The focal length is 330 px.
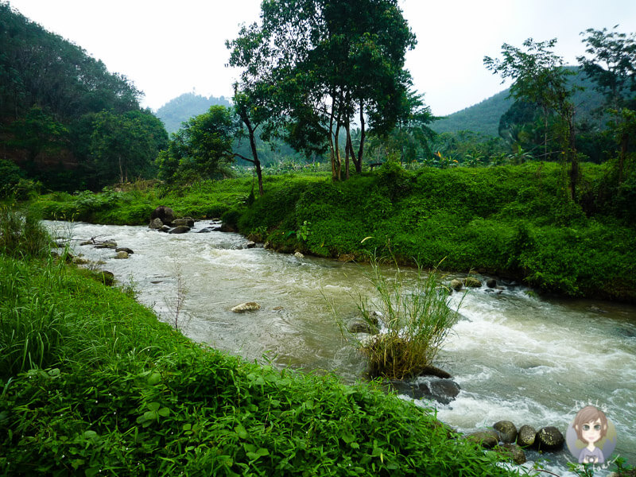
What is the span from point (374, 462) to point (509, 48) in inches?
474

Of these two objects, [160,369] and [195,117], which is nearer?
[160,369]

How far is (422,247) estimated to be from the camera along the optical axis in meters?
10.1

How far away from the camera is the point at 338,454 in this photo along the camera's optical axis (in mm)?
2062

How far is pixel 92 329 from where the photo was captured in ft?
10.3

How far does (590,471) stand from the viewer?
2420 mm

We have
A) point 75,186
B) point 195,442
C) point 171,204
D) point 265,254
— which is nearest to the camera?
point 195,442

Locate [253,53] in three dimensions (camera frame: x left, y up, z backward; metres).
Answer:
(2.86, 8.15, -14.62)

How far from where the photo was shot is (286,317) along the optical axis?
632cm

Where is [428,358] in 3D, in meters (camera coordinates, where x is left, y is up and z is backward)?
(-1.45, -1.57, -4.34)

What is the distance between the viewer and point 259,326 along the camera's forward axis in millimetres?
5871

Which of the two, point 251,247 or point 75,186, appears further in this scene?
point 75,186

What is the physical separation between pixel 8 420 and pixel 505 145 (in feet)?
137

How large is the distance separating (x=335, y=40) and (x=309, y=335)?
11.1 meters

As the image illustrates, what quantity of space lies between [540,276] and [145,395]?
8238 millimetres

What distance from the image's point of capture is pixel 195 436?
79.0 inches

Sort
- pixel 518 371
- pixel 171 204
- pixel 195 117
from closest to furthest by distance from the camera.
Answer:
pixel 518 371, pixel 195 117, pixel 171 204

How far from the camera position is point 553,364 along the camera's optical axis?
474 cm

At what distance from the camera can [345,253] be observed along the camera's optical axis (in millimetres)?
11203

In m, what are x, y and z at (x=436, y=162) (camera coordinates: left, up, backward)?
(-7.85, 5.05, -22.05)

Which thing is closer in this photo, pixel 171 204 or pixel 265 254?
pixel 265 254

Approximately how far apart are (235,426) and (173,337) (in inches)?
85.4

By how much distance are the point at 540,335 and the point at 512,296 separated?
82.3 inches
